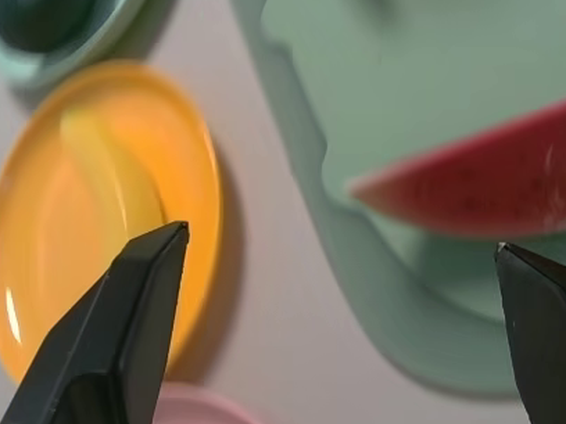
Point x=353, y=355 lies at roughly 24.3 cm from the camera.
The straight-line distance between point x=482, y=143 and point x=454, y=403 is 10.9 cm.
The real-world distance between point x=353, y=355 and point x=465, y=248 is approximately 6.8 cm.
